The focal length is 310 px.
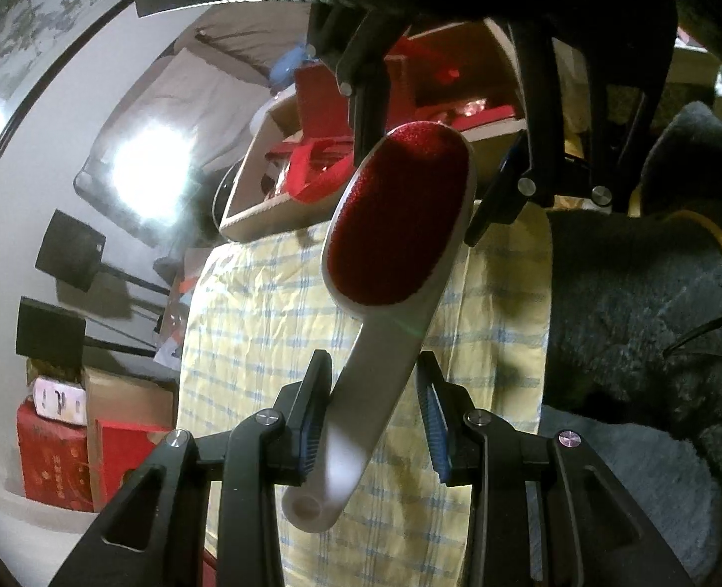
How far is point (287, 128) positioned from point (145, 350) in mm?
818

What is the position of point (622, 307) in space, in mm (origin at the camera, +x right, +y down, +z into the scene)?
(173, 11, 149)

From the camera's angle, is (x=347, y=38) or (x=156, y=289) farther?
(x=156, y=289)

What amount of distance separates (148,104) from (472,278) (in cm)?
110.1

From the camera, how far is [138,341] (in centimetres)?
93.4

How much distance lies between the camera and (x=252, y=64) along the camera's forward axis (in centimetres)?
96.4

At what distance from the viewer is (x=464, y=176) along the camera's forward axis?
125mm

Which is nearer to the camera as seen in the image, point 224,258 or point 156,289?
point 224,258

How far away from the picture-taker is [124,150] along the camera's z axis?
2.135 feet

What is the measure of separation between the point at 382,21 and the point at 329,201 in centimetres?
21.5

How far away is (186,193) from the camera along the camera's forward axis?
56.8 centimetres

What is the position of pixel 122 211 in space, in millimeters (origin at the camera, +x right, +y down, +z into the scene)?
(-858, -279, 822)

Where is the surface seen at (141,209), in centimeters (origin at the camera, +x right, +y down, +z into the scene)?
(-49.1, -18.0, 53.6)

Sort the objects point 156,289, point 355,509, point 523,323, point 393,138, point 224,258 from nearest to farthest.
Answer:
1. point 393,138
2. point 523,323
3. point 355,509
4. point 224,258
5. point 156,289

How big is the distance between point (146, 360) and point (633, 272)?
1.224m

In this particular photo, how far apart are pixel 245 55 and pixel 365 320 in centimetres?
136.2

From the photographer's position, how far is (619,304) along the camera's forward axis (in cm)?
15.1

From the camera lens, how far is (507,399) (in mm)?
168

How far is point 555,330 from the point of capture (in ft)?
0.583

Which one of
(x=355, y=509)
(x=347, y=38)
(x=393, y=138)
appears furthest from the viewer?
(x=355, y=509)

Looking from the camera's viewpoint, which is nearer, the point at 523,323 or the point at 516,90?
the point at 523,323

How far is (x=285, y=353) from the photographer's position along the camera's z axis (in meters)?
0.279

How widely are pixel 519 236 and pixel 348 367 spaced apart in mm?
155
